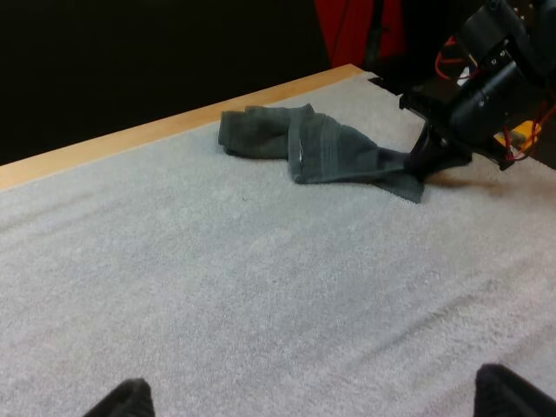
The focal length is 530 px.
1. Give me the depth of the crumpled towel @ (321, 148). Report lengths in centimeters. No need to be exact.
The crumpled towel @ (321, 148) sits about 67 centimeters away.
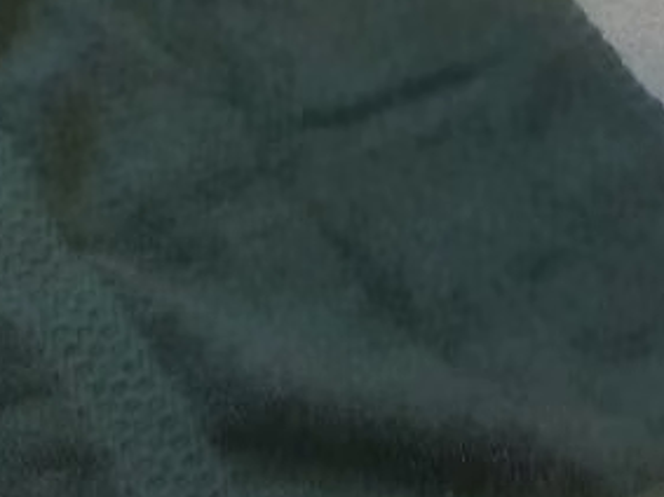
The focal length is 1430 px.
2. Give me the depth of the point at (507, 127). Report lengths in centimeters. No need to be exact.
The point at (507, 127) sits about 45 centimeters away.
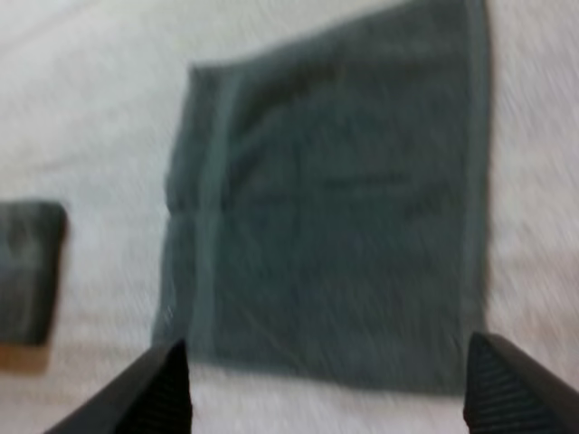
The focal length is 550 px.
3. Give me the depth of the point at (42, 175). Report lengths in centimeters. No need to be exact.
The point at (42, 175) sits about 64 centimeters away.
